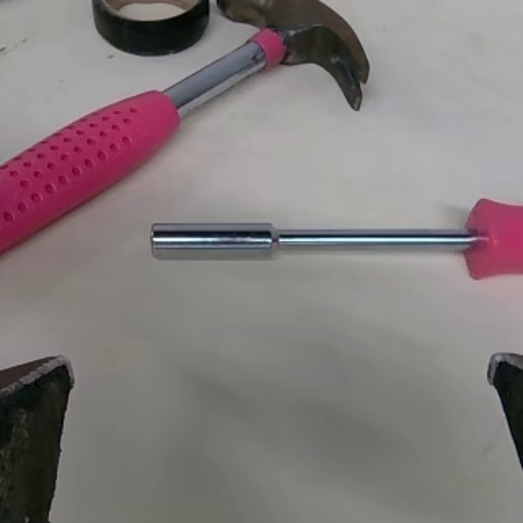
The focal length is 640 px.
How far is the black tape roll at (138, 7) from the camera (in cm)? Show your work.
Actual size: about 4.0 cm
Edges: (93, 7), (209, 7)
Apparent size = 209 - 93 = 116 px
Distance = focal length * actual size / apparent size = 640 * 4.0 / 116 = 22.1 cm
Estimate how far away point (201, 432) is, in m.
0.148
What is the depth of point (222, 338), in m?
0.164
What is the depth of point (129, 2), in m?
0.236
